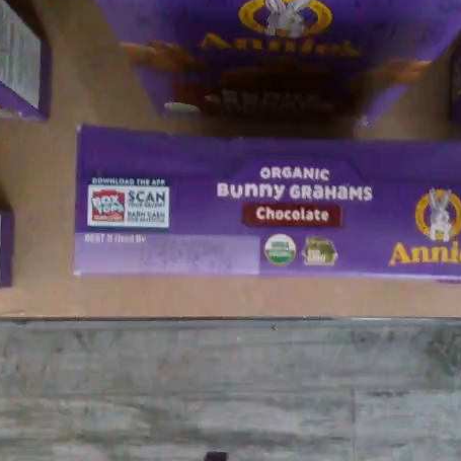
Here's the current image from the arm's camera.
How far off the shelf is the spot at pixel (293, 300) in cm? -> It's 0.0 centimetres up.
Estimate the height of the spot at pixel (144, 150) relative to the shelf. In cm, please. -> It's 20.2 centimetres up.
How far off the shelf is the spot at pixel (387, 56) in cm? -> Its height is 13.5 centimetres.
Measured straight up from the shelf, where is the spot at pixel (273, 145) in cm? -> Its height is 20.2 centimetres.
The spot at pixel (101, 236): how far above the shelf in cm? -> Its height is 20.2 centimetres.
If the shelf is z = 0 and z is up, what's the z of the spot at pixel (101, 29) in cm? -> Its height is 0.0 centimetres.
